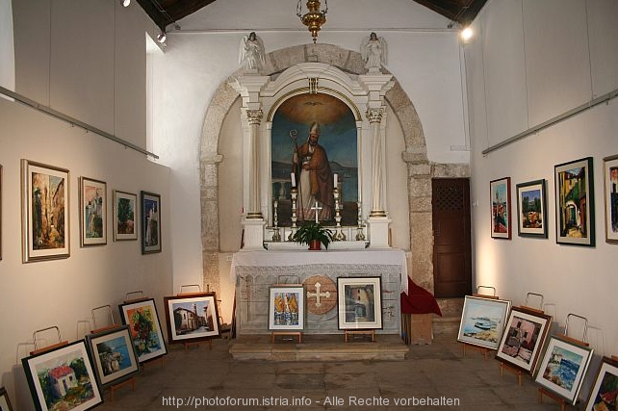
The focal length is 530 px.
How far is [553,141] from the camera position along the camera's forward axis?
221 inches

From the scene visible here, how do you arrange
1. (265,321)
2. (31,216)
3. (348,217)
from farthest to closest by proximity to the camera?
(348,217) > (265,321) > (31,216)

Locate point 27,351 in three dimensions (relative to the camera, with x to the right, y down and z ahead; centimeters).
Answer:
(-239, 124, 449)

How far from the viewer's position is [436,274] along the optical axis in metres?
8.56

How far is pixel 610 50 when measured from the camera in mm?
4537

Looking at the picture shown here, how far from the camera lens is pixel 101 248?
19.7 feet

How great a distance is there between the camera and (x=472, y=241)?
8510 millimetres

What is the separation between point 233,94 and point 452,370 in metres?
5.44

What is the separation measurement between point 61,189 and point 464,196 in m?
6.05

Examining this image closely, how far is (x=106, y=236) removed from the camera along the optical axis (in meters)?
6.12

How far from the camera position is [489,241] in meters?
7.67

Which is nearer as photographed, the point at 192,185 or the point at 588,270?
the point at 588,270

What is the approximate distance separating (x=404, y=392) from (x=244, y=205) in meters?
4.31

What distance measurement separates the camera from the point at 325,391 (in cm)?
529

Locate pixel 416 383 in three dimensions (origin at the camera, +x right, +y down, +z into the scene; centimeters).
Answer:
(111, 185, 548)

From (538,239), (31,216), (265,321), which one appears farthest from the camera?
(265,321)

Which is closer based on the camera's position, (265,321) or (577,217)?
(577,217)

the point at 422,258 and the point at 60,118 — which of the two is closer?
the point at 60,118

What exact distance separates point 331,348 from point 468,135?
431 centimetres

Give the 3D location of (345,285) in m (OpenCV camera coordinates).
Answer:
(0.48, 1.06, 7.04)

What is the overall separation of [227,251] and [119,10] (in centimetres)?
393

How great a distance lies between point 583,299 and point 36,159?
5184mm

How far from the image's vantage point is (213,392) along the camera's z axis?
5.33 metres
